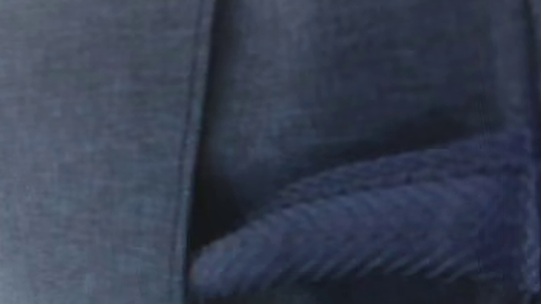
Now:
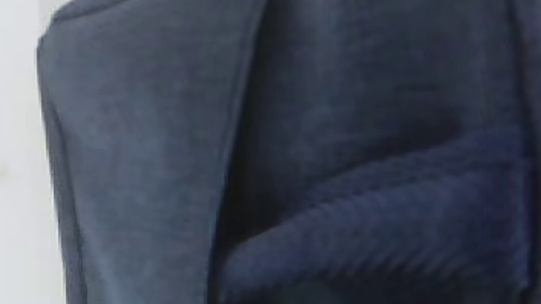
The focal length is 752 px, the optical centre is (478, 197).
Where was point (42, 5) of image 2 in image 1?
out of view
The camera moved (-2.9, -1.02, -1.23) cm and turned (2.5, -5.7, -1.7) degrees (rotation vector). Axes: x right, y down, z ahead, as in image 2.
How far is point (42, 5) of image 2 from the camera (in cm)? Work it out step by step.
Match in image 1: out of view, so can't triangulate
Estimated depth ~ 24.6 cm
